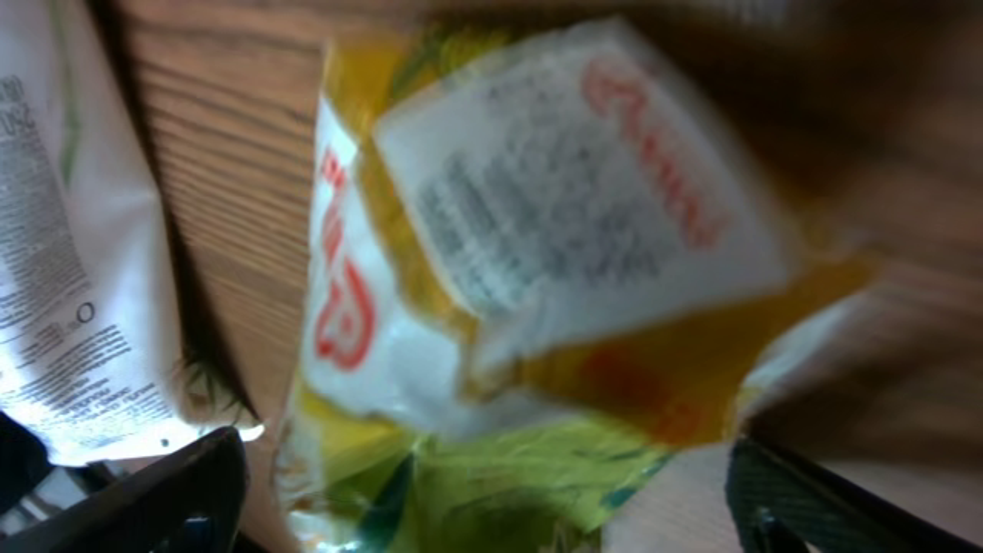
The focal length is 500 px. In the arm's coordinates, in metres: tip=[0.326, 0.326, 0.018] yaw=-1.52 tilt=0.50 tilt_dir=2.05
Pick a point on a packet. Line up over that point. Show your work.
Packet: at (111, 390)
Where the gripper would land: (535, 372)
Gap right in the picture ≈ -0.122 m
Gap up in the picture ≈ -0.034 m
Picture right, in the arm's axes = (cos(yaw), sin(yaw)) = (cos(-1.52), sin(-1.52)) = (0.051, -0.999)
Picture up, in the arm's axes = (-sin(yaw), cos(yaw)) = (0.999, 0.051)
Move = gap right × picture right + gap up × picture up = -0.122 × (0.051, -0.999) + (-0.034) × (0.999, 0.051) = (-0.040, 0.120) m
Goal = tip + move = (0.326, 0.326) + (-0.040, 0.120) = (0.286, 0.446) m
Length of the move = √((-0.040)² + 0.120²) = 0.126 m
Lined up before the move (within 0.02 m)? 0.126 ≥ 0.02, so no
